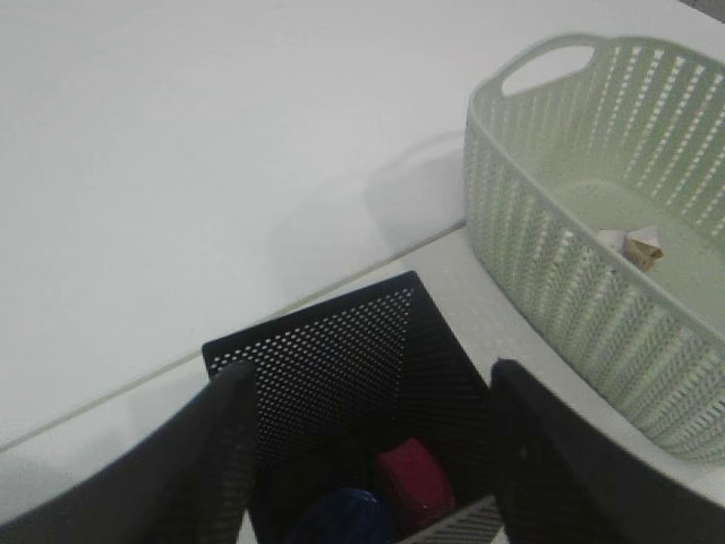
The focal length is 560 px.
From the camera's point of view, is the spot at (655,394) or the spot at (205,160) farther away?
Answer:
the spot at (205,160)
What's the distance between the spot at (605,83) and the spot at (586,235)? No need to be exact.
Answer:
approximately 16 cm
checking depth order, the spot at (586,235) or the spot at (512,307) nearer the camera?
Answer:
the spot at (586,235)
Can you estimate how far the spot at (310,286) is from the spot at (512,307)? No need to be exact.
Answer:
approximately 11 cm
The spot at (310,286) is how far from the camera? No need to be exact.
Answer:
approximately 31 cm
Judging from the image, how far is the spot at (446,122) from the spot at (655,394)? No need to be exact.
Answer:
approximately 25 cm
What's farther from the viewpoint: the spot at (446,122) or the spot at (605,83)?
Answer:
the spot at (446,122)
